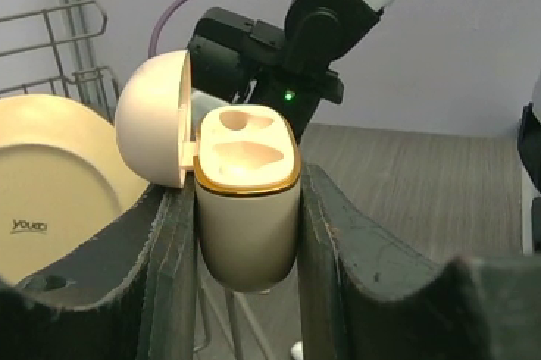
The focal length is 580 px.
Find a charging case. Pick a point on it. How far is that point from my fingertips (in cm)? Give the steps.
Where the fingertips would meet: at (248, 174), depth ~ 14.9 cm
Charging case: at (241, 155), depth ~ 12.0 cm
Forward = object depth - fingertip depth = 12.0 - 14.9 = -2.9 cm
Right of the fingertips ~ -0.1 cm
Down from the fingertips ~ -0.7 cm
Straight-line distance = sqrt(forward**2 + right**2 + down**2) = sqrt((-2.9)**2 + (-0.1)**2 + (-0.7)**2) = 3.0 cm
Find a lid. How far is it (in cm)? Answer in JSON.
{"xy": [153, 108], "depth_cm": 11.5}
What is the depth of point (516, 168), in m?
0.697
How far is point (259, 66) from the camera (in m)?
0.466
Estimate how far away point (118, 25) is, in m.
0.982
